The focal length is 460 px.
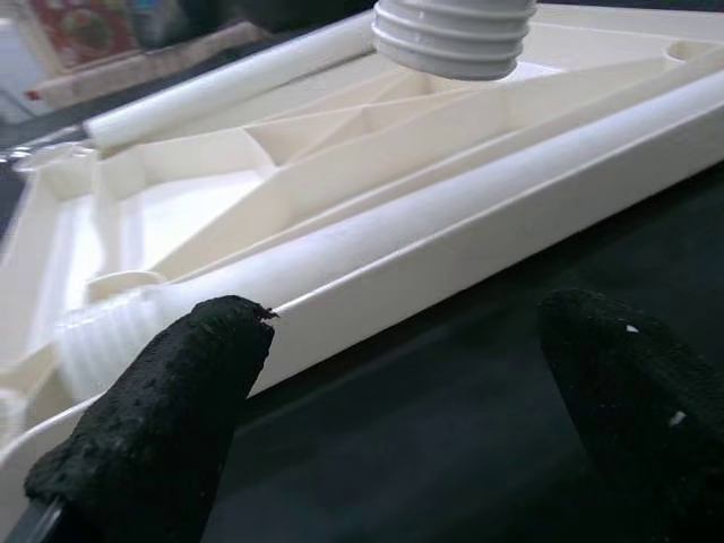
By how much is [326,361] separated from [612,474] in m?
0.121

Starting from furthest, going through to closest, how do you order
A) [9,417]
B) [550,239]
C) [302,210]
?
[302,210] > [550,239] > [9,417]

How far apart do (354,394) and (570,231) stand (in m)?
0.117

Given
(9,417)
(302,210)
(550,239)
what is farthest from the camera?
(302,210)

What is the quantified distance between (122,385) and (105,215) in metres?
0.259

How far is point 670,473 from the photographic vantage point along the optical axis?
6.1cm

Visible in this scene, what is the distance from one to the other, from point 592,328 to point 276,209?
195 mm

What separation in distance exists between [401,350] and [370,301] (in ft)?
0.079

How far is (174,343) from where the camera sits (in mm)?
73

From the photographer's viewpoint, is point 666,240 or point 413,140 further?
point 413,140

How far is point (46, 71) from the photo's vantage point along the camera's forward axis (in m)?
0.929

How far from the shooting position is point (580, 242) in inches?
8.19

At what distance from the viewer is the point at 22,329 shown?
0.679 ft

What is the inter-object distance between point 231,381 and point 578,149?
0.183m

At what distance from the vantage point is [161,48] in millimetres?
940

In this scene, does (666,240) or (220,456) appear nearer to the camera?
(220,456)

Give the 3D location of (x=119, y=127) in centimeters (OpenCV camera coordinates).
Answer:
(-19.2, -11.0, 35.2)

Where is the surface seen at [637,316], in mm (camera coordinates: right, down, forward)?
(45, 8, 76)

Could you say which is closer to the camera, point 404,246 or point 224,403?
point 224,403

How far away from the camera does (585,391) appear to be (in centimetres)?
8.1

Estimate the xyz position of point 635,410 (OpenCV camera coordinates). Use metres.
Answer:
(0.040, 0.021, 0.068)

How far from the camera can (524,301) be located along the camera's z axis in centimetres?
18.7

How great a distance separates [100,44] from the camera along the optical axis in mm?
925
